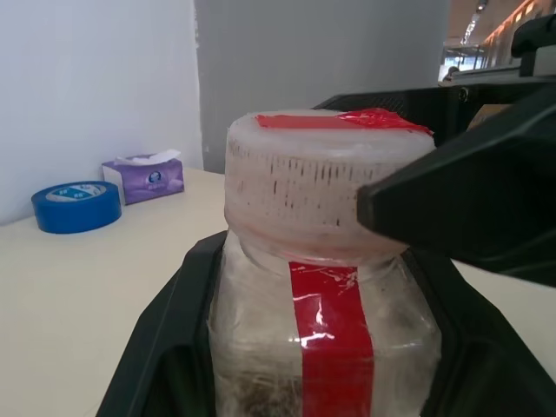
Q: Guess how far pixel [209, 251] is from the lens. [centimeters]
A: 7.5
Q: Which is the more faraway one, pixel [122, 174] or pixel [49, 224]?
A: pixel [122, 174]
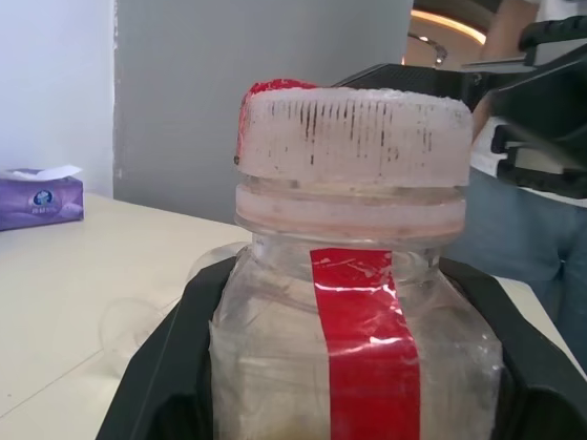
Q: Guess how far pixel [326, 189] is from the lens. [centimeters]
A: 6.4
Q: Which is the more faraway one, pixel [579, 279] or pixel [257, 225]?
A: pixel [579, 279]
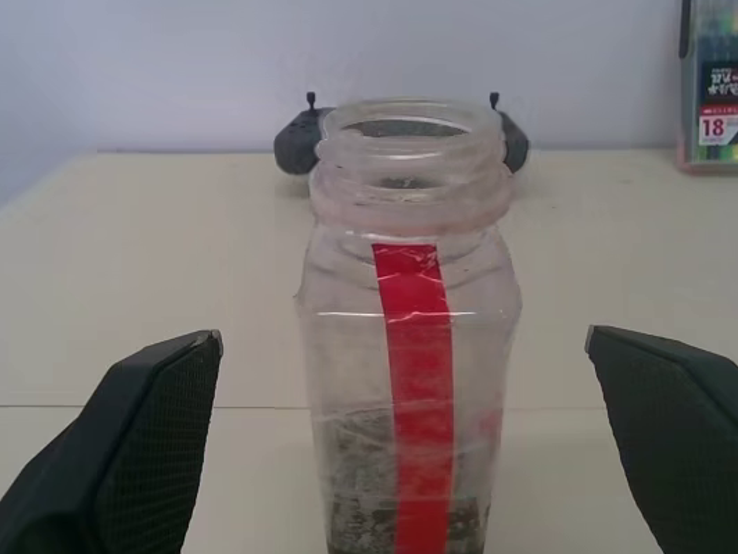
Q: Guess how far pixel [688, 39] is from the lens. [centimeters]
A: 53.0
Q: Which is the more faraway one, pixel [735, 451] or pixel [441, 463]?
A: pixel [441, 463]
